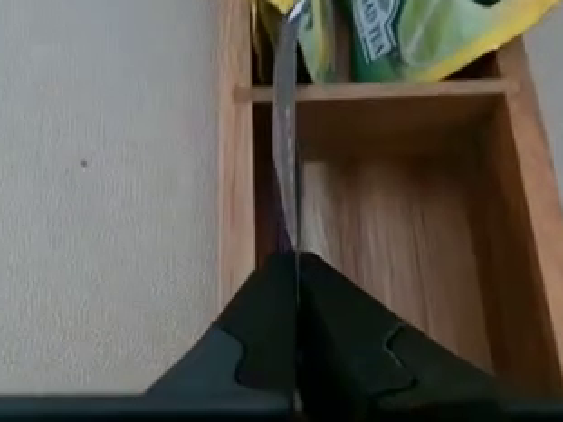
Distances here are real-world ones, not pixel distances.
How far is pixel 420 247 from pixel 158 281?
0.258ft

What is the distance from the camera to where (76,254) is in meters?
0.180

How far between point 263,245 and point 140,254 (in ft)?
0.209

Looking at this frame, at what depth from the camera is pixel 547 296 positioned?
127mm

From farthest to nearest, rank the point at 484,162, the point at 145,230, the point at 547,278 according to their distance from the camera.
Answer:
the point at 145,230 > the point at 484,162 > the point at 547,278

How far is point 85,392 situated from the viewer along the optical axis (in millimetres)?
167

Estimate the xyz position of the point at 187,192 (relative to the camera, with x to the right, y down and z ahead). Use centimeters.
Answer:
(-3.1, -0.6, 18.8)

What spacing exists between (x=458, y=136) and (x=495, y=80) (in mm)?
23

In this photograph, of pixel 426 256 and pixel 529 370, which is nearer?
pixel 529 370

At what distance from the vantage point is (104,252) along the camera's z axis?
180mm

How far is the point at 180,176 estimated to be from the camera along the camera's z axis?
189 millimetres

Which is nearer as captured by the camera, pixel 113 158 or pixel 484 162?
pixel 484 162

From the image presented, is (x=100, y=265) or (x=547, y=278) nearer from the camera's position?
(x=547, y=278)

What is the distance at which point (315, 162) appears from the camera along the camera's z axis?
0.180 m

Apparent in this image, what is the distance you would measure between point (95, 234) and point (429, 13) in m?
0.120

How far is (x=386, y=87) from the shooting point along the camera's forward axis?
0.480 feet

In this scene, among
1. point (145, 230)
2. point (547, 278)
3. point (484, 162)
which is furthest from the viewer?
point (145, 230)

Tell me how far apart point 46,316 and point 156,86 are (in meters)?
0.084

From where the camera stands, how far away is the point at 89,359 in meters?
0.170

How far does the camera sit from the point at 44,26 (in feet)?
0.680

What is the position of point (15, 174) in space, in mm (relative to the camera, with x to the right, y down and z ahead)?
(-88, -12, 188)

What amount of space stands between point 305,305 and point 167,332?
9.8 centimetres

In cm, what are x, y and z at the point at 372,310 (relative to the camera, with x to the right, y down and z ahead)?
(1.2, 1.3, 8.1)
